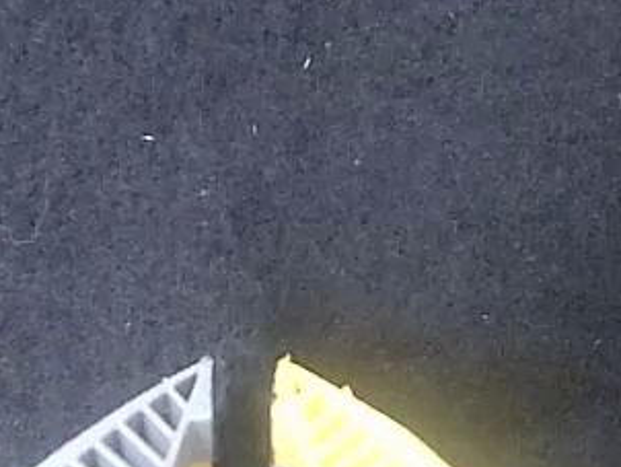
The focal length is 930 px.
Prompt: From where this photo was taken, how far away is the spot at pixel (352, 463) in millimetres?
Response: The depth is 105 millimetres.

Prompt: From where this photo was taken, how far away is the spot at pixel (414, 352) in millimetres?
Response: The depth is 137 millimetres.

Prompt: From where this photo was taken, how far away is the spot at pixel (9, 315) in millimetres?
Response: The depth is 137 millimetres.

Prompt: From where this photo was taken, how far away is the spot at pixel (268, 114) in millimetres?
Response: The depth is 139 millimetres.

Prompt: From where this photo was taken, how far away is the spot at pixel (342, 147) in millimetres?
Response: The depth is 139 millimetres.

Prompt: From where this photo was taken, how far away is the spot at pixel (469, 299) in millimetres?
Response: The depth is 137 millimetres.

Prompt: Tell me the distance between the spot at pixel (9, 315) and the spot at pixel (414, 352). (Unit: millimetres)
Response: Close to 59 millimetres.

